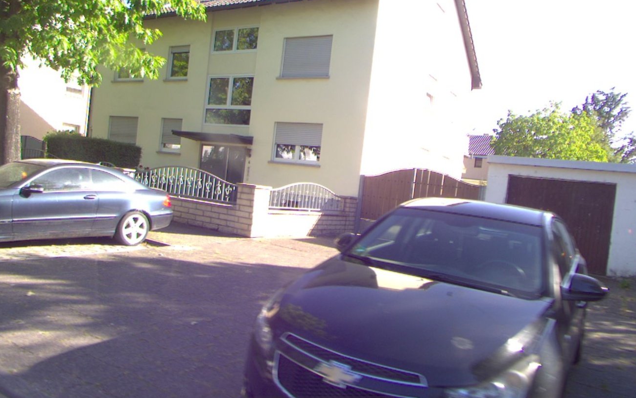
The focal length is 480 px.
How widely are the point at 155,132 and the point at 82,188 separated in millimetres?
12311

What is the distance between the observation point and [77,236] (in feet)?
26.8

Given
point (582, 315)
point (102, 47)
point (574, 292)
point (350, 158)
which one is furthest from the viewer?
point (350, 158)

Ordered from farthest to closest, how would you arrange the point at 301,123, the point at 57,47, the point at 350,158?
the point at 301,123, the point at 350,158, the point at 57,47

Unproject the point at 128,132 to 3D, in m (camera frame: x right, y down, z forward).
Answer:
(-8.12, -2.77, 20.98)

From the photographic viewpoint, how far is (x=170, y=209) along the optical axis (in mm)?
9707

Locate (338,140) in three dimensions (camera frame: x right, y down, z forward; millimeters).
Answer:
(652, -1773, 15303)

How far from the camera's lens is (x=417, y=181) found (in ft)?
45.6

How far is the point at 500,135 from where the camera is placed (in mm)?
44091

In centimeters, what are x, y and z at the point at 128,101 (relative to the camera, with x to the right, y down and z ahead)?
(-810, -403, 2092)

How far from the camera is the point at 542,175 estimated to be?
12077 mm

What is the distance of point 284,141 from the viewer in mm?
16534

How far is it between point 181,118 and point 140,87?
2868 mm

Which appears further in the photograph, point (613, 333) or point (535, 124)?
point (535, 124)

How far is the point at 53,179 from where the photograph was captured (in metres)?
7.84

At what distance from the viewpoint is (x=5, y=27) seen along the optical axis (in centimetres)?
907

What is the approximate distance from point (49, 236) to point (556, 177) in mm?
11069

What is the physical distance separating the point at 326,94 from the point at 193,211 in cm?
617

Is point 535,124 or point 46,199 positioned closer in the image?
point 46,199

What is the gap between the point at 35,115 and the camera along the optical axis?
27678 mm

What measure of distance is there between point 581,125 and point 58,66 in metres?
38.7

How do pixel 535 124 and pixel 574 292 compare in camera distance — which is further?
pixel 535 124

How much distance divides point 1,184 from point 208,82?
38.8ft
